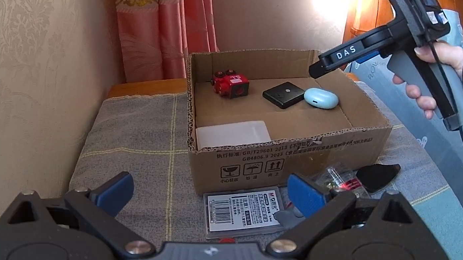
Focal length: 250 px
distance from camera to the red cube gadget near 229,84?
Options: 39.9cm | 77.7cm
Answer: 39.9cm
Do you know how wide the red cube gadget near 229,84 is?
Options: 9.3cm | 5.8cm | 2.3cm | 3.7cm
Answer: 5.8cm
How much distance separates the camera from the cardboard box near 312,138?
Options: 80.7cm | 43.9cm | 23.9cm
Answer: 23.9cm
